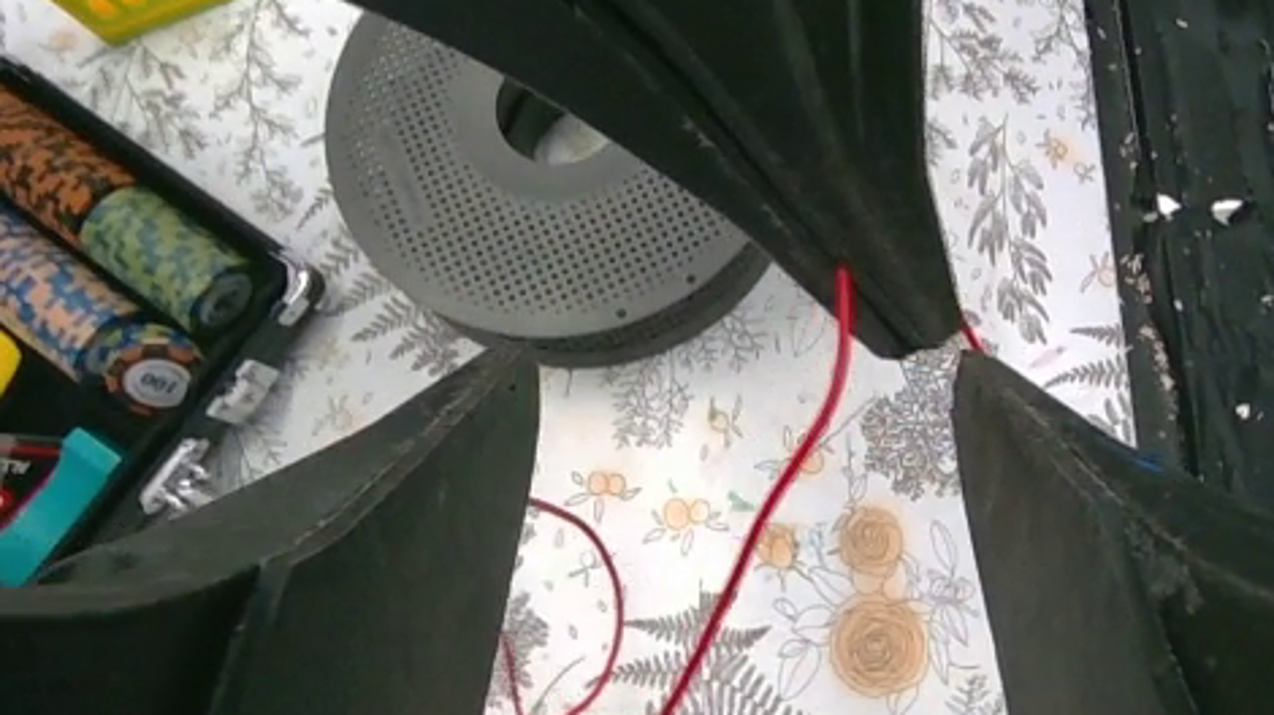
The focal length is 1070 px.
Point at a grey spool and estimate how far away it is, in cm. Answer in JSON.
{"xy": [519, 228], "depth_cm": 42.5}
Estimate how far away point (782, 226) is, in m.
0.154
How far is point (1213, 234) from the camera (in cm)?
48.2
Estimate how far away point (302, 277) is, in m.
0.458
